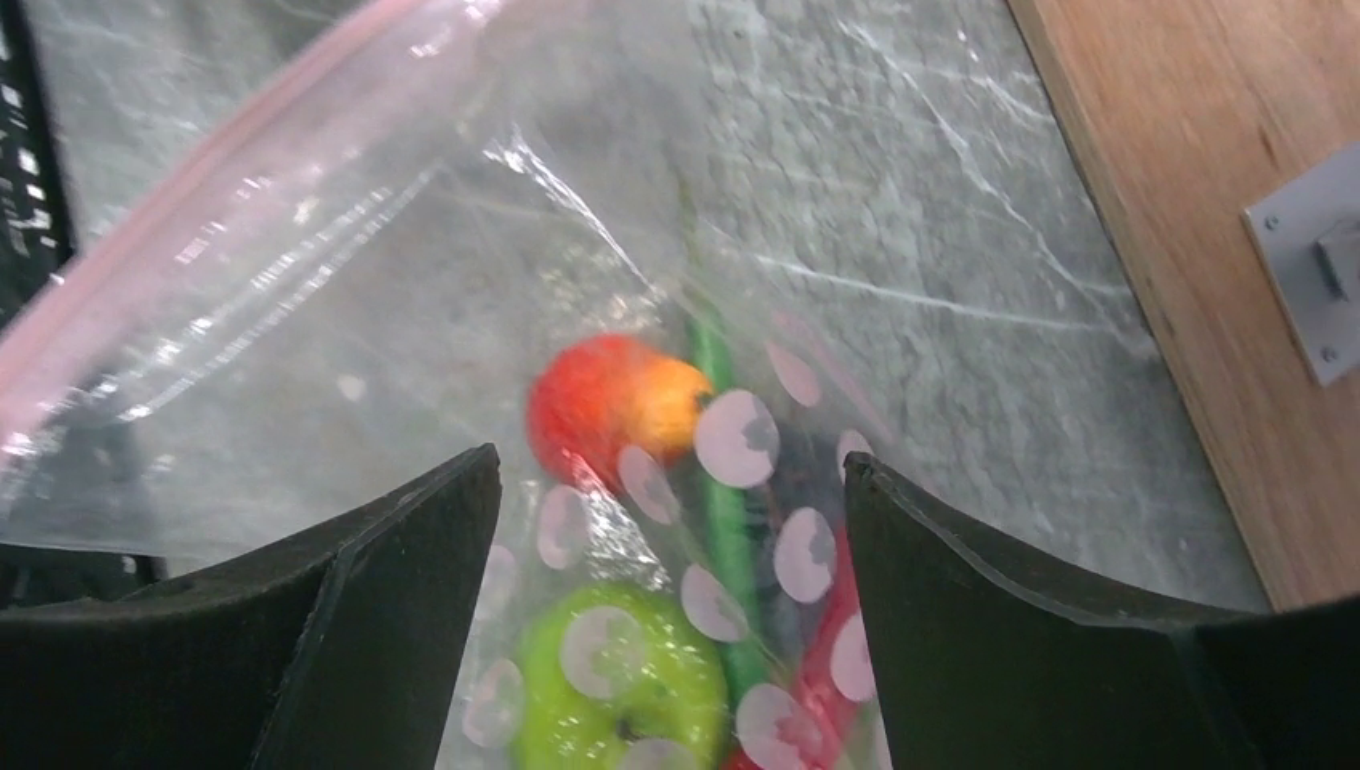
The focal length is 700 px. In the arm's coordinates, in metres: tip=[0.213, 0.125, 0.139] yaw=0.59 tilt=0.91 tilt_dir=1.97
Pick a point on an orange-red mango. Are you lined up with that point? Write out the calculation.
Orange-red mango: at (610, 409)
Spot straight below the gripper: (624, 446)
Gap right in the picture ≈ -0.004 m
Gap up in the picture ≈ 0.011 m
Picture right, in the arm's axes = (cos(yaw), sin(yaw)) = (cos(0.59), sin(0.59)) = (0.831, 0.556)
Picture up, in the arm's axes = (-sin(yaw), cos(yaw)) = (-0.556, 0.831)
Move = gap right · picture right + gap up · picture up = -0.004 · (0.831, 0.556) + 0.011 · (-0.556, 0.831) = (-0.009, 0.007) m
Goal = tip + move = (0.213, 0.125) + (-0.009, 0.007) = (0.204, 0.132) m
Length of the move = √((-0.009)² + 0.007²) = 0.011 m
Lined up (within 0.02 m)? 0.011 < 0.02, so yes
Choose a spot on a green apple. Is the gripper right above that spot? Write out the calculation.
Green apple: at (618, 690)
Spot straight below the gripper: (624, 446)
Gap right in the picture ≈ -0.003 m
Gap up in the picture ≈ -0.073 m
Picture right, in the arm's axes = (cos(yaw), sin(yaw)) = (cos(0.59), sin(0.59)) = (0.831, 0.556)
Picture up, in the arm's axes = (-sin(yaw), cos(yaw)) = (-0.556, 0.831)
Move = gap right · picture right + gap up · picture up = -0.003 · (0.831, 0.556) + (-0.073) · (-0.556, 0.831) = (0.038, -0.062) m
Goal = tip + move = (0.213, 0.125) + (0.038, -0.062) = (0.251, 0.063) m
Length of the move = √(0.038² + (-0.062)²) = 0.073 m
Lined up (within 0.02 m)? 0.073 ≥ 0.02, so no
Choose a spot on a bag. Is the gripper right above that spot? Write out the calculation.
Bag: at (481, 289)
Spot straight below the gripper: (624, 446)
Gap right in the picture ≈ -0.046 m
Gap up in the picture ≈ 0.056 m
Picture right, in the arm's axes = (cos(yaw), sin(yaw)) = (cos(0.59), sin(0.59)) = (0.831, 0.556)
Picture up, in the arm's axes = (-sin(yaw), cos(yaw)) = (-0.556, 0.831)
Move = gap right · picture right + gap up · picture up = -0.046 · (0.831, 0.556) + 0.056 · (-0.556, 0.831) = (-0.069, 0.021) m
Goal = tip + move = (0.213, 0.125) + (-0.069, 0.021) = (0.144, 0.146) m
Length of the move = √((-0.069)² + 0.021²) = 0.072 m
Lined up (within 0.02 m)? 0.072 ≥ 0.02, so no
